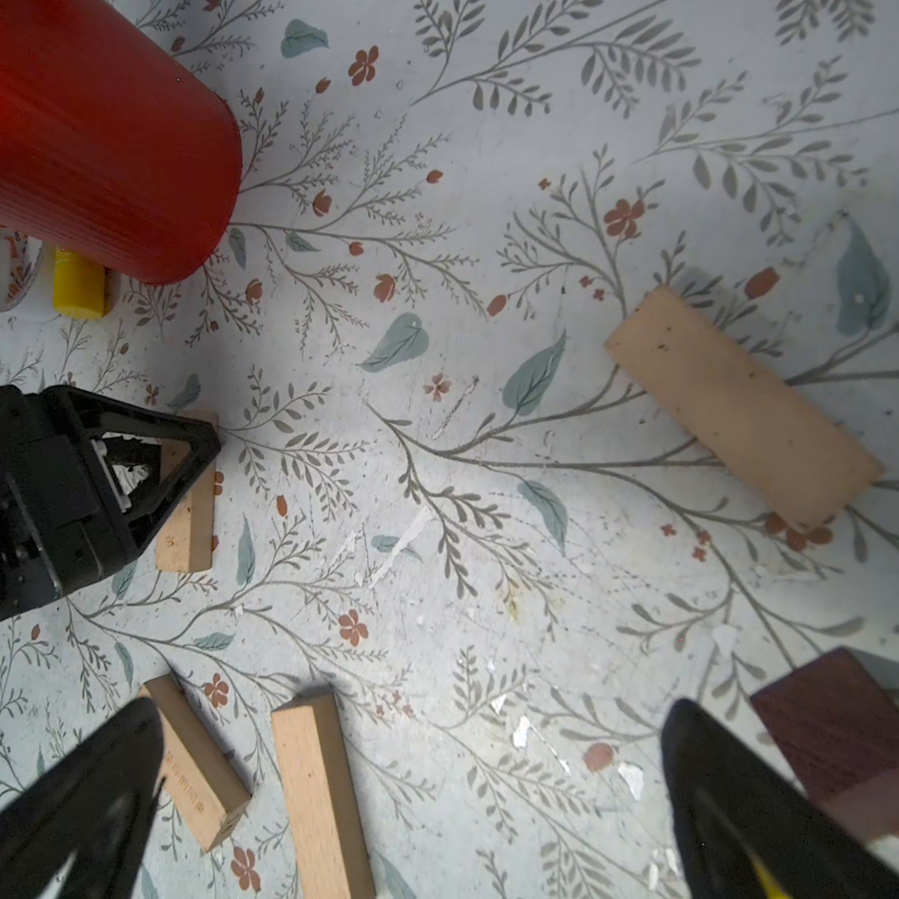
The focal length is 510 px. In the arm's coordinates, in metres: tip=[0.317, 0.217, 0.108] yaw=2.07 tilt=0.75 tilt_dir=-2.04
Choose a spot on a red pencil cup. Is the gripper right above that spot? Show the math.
Red pencil cup: pixel (22, 107)
Going straight down, the gripper lands at: (535, 622)
Gap right in the picture ≈ -0.160 m
Gap up in the picture ≈ 0.178 m
Picture right, in the arm's axes = (cos(yaw), sin(yaw)) = (cos(2.07), sin(2.07)) = (-0.479, 0.878)
Picture up, in the arm's axes = (-sin(yaw), cos(yaw)) = (-0.878, -0.479)
Move = gap right · picture right + gap up · picture up = -0.160 · (-0.479, 0.878) + 0.178 · (-0.878, -0.479) = (-0.080, -0.226) m
Goal = tip + move = (0.317, 0.217) + (-0.080, -0.226) = (0.237, -0.009) m
Length of the move = √((-0.080)² + (-0.226)²) = 0.240 m
Lined up (within 0.02 m)? 0.240 ≥ 0.02, so no
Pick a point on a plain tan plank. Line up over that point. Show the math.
Plain tan plank: pixel (766, 432)
Going straight down, the gripper lands at: (535, 622)
Gap right in the picture ≈ 0.071 m
Gap up in the picture ≈ 0.058 m
Picture right, in the arm's axes = (cos(yaw), sin(yaw)) = (cos(2.07), sin(2.07)) = (-0.479, 0.878)
Picture up, in the arm's axes = (-sin(yaw), cos(yaw)) = (-0.878, -0.479)
Move = gap right · picture right + gap up · picture up = 0.071 · (-0.479, 0.878) + 0.058 · (-0.878, -0.479) = (-0.085, 0.035) m
Goal = tip + move = (0.317, 0.217) + (-0.085, 0.035) = (0.232, 0.252) m
Length of the move = √((-0.085)² + 0.035²) = 0.092 m
Lined up already (within 0.02 m)? 0.092 ≥ 0.02, so no
